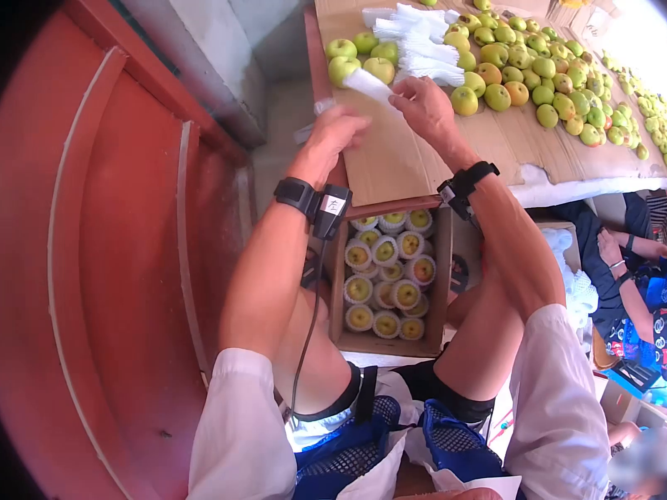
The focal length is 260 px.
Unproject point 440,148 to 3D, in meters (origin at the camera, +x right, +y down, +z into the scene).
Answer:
(0.143, -0.141, 0.308)

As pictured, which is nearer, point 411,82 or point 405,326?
point 411,82

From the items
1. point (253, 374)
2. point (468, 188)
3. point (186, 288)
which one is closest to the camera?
point (253, 374)

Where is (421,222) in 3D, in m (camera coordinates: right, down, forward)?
(0.231, -0.073, 0.648)

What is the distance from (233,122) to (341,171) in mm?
536

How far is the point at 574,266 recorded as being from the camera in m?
0.509

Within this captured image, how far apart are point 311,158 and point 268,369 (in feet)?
0.844

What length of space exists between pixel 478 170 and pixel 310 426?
1.631 feet

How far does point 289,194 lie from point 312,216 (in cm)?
3.9

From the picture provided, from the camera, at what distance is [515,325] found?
29.8cm

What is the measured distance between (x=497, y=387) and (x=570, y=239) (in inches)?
20.86

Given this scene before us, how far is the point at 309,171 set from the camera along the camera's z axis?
312 millimetres

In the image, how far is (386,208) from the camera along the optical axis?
43.3 centimetres

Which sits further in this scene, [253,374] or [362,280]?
[362,280]

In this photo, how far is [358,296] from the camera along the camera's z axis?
0.700 m

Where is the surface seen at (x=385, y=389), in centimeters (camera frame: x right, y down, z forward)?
(9.9, 27.7, 44.7)

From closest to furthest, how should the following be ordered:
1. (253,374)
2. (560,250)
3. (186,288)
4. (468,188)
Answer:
(253,374) < (468,188) < (186,288) < (560,250)

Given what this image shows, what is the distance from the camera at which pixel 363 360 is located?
77.2cm

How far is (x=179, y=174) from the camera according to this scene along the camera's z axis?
0.493 metres

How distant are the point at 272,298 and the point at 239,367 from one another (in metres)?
0.084

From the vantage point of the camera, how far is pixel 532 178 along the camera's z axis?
0.383m

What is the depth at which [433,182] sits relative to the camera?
0.406 metres

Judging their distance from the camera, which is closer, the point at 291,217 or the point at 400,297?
the point at 291,217
